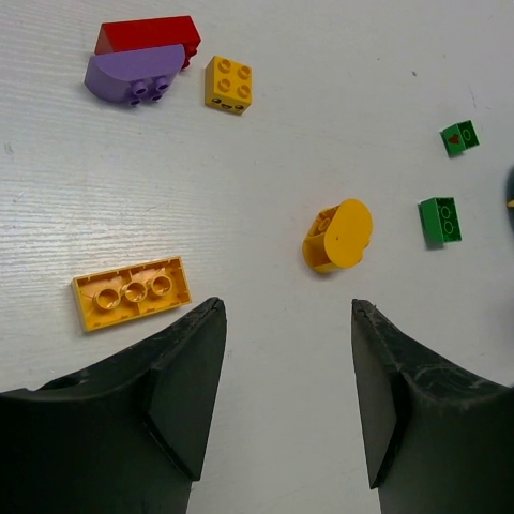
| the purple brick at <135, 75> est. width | 3.2 cm. |
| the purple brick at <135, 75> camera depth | 26.6 cm. |
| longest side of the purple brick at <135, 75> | 6.1 cm. |
